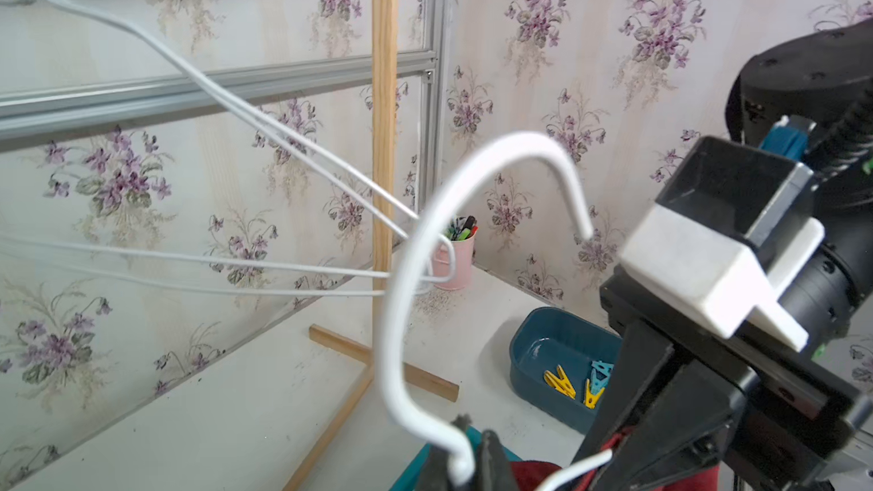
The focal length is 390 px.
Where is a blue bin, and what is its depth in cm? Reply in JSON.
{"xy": [557, 338], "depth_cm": 69.9}
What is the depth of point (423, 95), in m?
0.838
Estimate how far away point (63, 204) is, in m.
0.430
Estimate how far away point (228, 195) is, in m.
0.580
